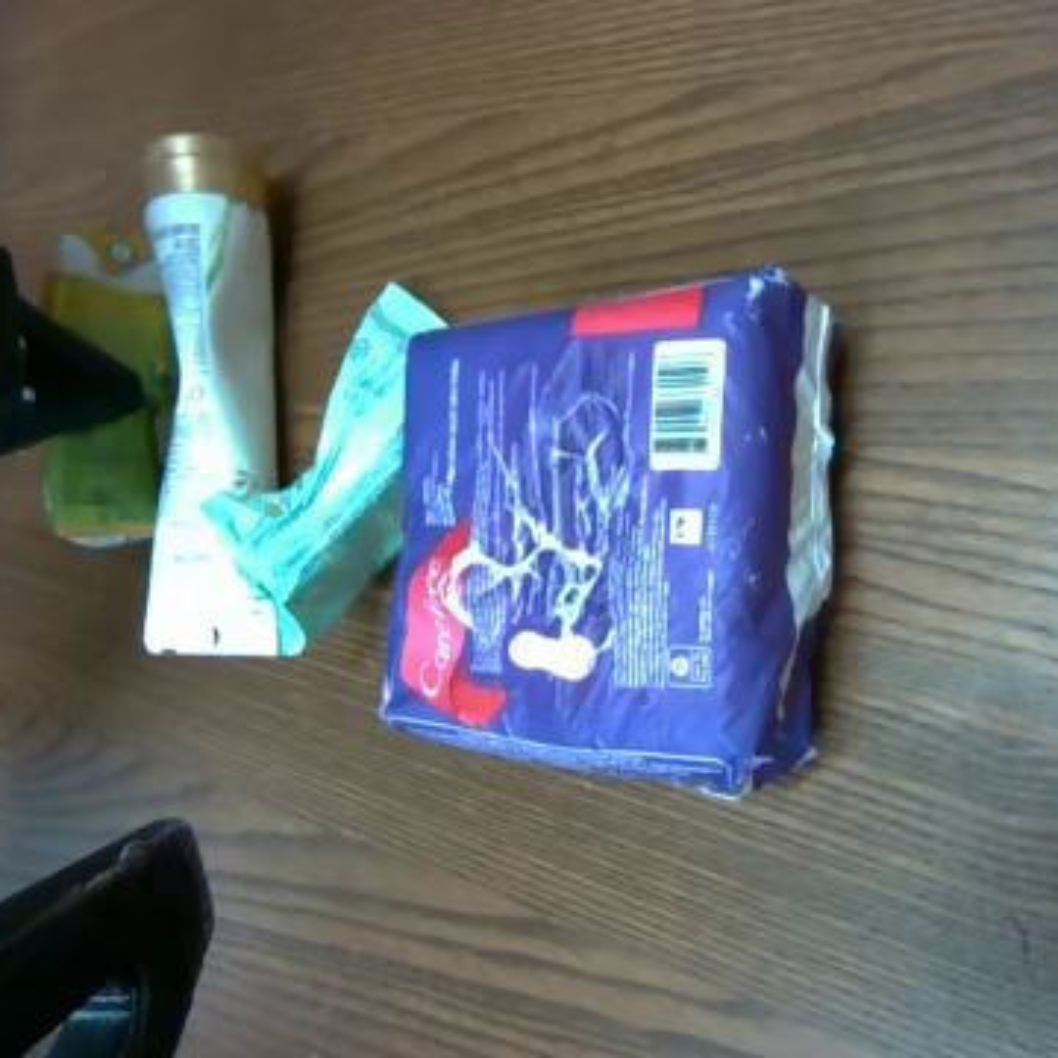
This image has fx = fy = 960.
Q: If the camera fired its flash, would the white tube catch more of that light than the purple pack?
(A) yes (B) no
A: B
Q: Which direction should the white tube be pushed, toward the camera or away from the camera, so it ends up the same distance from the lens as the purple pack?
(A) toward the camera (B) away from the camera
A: A
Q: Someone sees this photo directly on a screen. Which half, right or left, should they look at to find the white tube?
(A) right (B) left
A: B
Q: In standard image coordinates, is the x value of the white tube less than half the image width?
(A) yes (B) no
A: A
